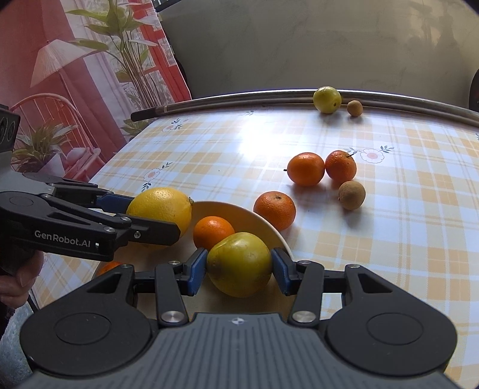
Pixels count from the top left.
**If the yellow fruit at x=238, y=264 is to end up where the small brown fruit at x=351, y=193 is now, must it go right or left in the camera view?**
Right.

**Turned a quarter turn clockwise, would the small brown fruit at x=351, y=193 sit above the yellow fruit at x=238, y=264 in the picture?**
No.

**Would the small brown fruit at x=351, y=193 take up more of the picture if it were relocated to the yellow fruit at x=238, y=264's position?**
Yes.

